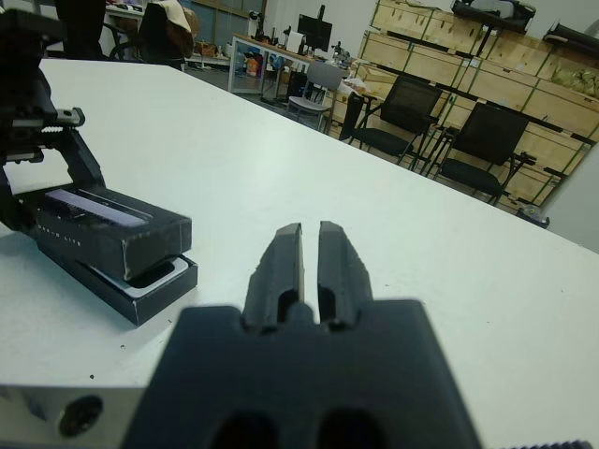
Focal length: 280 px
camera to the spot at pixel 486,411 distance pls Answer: 19.1 cm
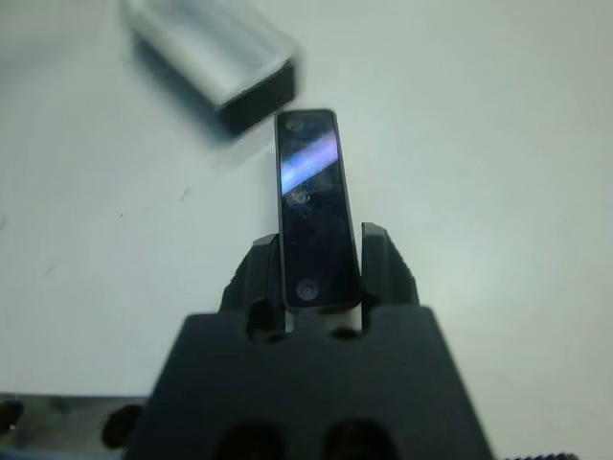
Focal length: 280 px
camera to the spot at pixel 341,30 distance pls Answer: 20.3 cm
